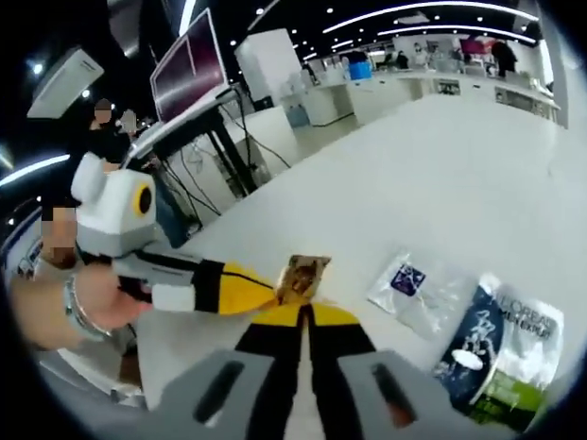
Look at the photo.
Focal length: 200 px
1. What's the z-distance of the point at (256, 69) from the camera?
Maybe 331.7 centimeters.
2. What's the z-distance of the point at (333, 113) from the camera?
Maybe 324.7 centimeters.
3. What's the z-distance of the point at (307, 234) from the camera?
Maybe 21.2 centimeters.
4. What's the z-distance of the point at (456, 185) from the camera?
Maybe 17.3 centimeters.
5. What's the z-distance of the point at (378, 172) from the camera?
Maybe 25.1 centimeters.
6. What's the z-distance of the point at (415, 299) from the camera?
Maybe 11.4 centimeters.
